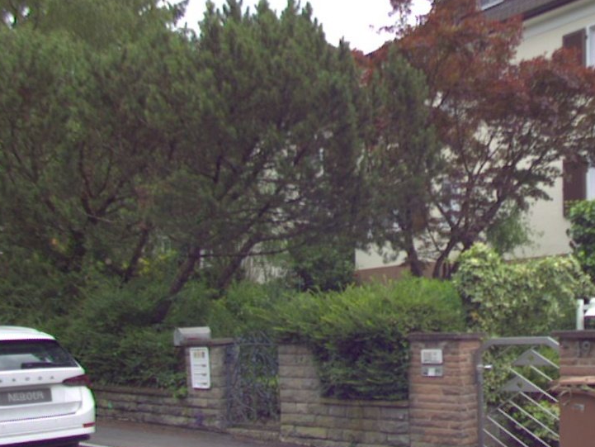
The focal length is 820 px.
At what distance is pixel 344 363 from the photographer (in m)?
8.44

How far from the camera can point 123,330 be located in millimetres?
11675

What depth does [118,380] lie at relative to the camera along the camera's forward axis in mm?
11618

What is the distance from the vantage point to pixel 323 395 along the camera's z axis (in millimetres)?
8760

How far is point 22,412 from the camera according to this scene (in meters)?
7.87

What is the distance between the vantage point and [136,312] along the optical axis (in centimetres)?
1153

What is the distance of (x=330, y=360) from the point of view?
344 inches

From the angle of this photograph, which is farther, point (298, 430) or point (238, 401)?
point (238, 401)

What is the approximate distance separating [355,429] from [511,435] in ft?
5.87

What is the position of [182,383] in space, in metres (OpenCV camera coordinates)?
(-1.48, 2.03, 10.71)

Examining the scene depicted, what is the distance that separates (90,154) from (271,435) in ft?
18.3

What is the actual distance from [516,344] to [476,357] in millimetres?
1431

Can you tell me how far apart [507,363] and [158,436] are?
436 centimetres

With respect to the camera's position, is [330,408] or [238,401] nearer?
[330,408]

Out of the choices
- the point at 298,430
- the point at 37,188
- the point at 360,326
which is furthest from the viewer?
the point at 37,188

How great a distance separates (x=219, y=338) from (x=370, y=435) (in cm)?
355

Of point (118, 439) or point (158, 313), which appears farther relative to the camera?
point (158, 313)

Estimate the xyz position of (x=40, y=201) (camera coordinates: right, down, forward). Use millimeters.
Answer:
(-4070, -306, 13709)

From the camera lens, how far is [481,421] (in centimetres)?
756

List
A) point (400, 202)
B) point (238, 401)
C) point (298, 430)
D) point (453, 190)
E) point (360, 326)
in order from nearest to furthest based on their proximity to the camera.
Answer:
point (360, 326)
point (298, 430)
point (238, 401)
point (400, 202)
point (453, 190)

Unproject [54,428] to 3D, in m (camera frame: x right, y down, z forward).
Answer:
(-2.32, 1.92, 7.98)

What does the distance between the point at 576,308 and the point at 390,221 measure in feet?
9.26

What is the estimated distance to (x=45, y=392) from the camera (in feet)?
26.4
